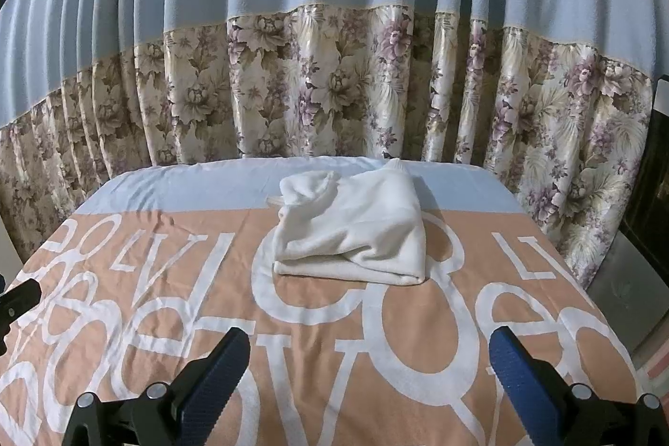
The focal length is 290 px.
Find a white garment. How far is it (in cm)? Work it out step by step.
Pixel: (356, 228)
Edge pixels: (279, 222), (422, 222)
Apparent size = 422 - 279 = 143 px
Actual size: about 17.5 cm
Distance = focal length * actual size / apparent size = 290 * 17.5 / 143 = 35.5 cm
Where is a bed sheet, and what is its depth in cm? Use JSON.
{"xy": [370, 434], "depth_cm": 19.9}
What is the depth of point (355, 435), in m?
0.197
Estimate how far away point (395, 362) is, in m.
0.258
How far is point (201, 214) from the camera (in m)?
0.450
